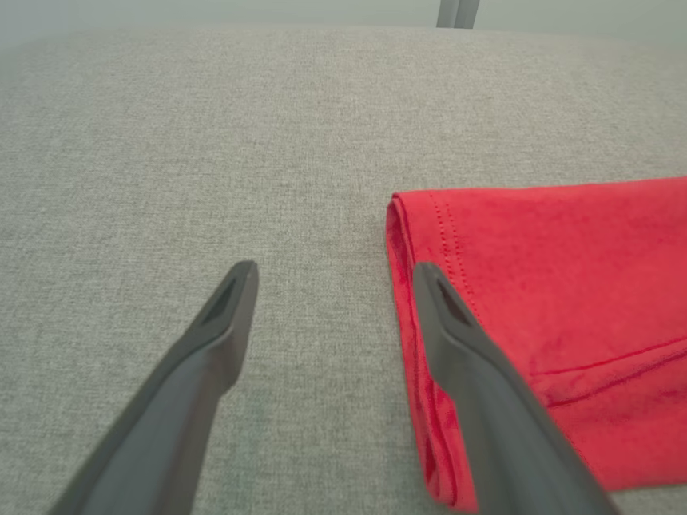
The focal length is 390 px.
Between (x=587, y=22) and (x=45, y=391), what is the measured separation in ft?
2.770

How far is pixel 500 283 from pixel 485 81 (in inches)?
7.04

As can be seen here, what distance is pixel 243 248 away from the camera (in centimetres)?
16.7

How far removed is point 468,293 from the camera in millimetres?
156

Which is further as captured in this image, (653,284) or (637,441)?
(653,284)

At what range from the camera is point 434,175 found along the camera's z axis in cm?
20.2

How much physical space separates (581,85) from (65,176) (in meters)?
0.333

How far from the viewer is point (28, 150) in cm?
20.5

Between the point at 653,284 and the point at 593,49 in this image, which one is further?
the point at 593,49

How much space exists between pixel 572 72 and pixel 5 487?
1.284ft

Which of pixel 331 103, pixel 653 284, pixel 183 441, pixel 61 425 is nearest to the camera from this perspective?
pixel 183 441

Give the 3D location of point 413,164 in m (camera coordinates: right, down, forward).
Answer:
(0.037, -0.049, 0.208)

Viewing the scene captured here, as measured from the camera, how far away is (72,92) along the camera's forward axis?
0.824ft

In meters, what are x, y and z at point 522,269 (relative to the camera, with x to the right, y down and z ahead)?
(0.074, 0.005, 0.164)

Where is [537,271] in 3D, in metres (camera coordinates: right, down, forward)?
(0.080, 0.006, 0.164)

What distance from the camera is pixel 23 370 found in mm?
130

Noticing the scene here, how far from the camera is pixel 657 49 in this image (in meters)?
0.343

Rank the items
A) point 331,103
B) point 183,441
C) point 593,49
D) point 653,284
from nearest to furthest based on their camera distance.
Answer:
point 183,441
point 653,284
point 331,103
point 593,49

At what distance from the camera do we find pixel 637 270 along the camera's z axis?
0.546 ft

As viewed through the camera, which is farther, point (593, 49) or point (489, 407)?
point (593, 49)

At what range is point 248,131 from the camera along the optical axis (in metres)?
0.221

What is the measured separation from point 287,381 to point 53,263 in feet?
0.369

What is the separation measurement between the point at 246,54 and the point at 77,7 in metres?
0.515
